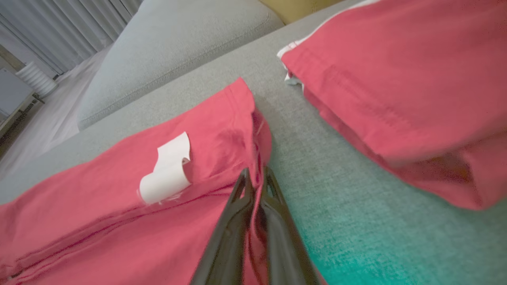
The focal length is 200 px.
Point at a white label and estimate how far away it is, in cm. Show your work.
Position in the image: (166, 173)
Edge pixels: (139, 188), (189, 157)
Apparent size = √((189 - 139)² + (188 - 157)²) = 59 px
Real size ≈ 3.1 cm
Depth = focal length · real size / apparent size = 200 · 3.1 / 59 = 10.5 cm
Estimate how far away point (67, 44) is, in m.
2.67
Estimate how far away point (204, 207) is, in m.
0.11
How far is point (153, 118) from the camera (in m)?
0.20
